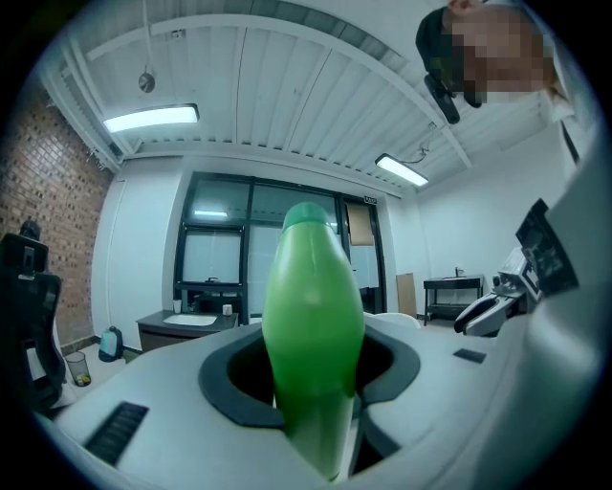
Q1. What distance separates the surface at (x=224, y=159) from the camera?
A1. 1.67m.

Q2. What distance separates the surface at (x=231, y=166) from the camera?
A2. 1.82m.

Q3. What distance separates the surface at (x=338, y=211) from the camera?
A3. 2.63m.

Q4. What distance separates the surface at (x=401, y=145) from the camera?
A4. 1.74m.

